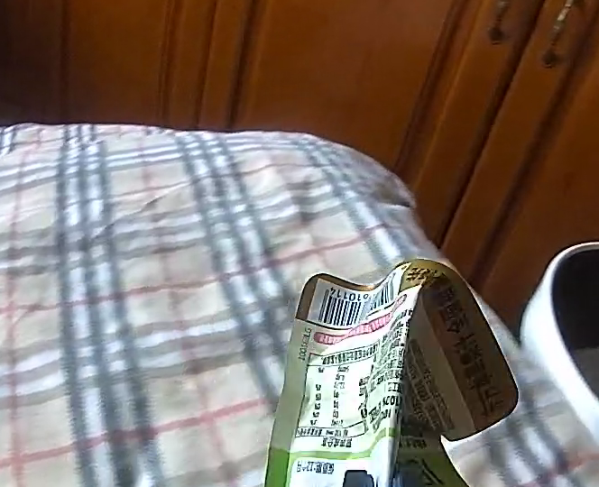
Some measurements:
- The point @ [376, 399] — depth? Measure in cm.
= 12.1
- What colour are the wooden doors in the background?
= The wooden doors are reddish brown.
- Is the surface at [489, 393] out past 31 cm from the camera? Answer yes or no.
= No.
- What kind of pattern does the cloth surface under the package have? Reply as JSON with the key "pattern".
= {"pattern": "plaid"}
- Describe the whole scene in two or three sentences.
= A shiny, crumpled package with printed text and a barcode is in front of a surface covered in checked cloth. Behind it are brown wooden panels or doors with metal handles. Part of a white, rounded object with a dark inside shows at the right edge.
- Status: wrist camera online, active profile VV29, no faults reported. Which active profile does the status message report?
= The active profile is VV29.
